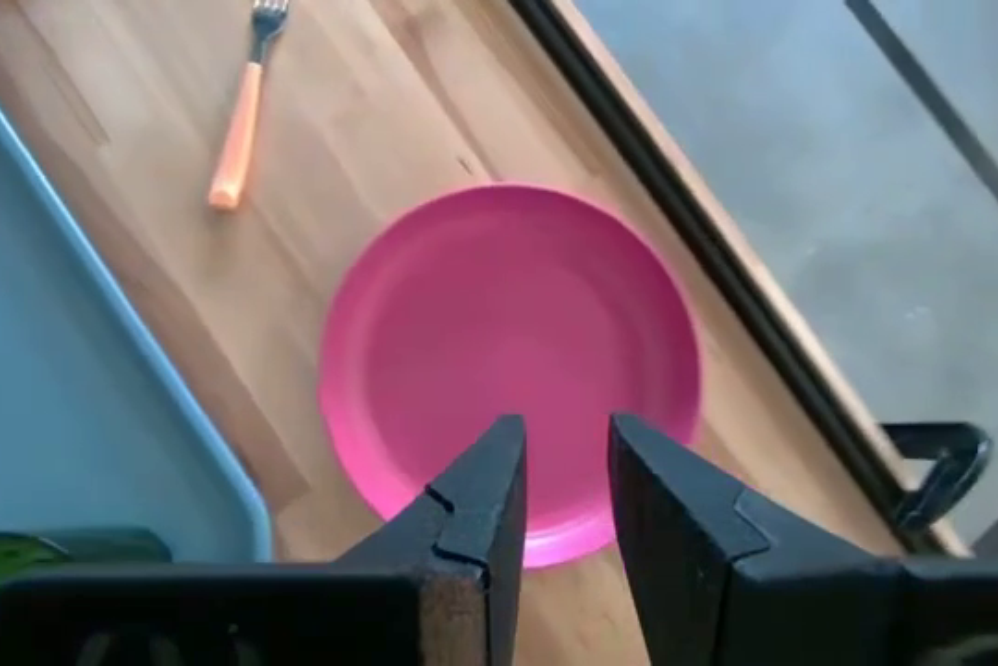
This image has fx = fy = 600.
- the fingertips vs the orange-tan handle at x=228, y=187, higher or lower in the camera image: lower
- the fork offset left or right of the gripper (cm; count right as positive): -20
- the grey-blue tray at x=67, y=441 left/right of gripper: left
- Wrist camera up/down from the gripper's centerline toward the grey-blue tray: down
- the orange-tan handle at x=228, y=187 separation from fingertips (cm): 38
